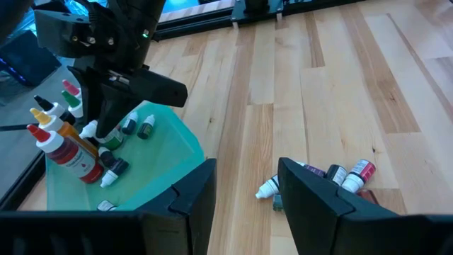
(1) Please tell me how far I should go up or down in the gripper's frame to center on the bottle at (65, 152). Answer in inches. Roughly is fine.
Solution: Shift 3 inches down.
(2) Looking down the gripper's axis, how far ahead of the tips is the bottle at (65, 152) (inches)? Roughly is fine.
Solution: Looks like 7 inches.
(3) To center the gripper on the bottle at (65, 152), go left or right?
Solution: Confirmed: left.
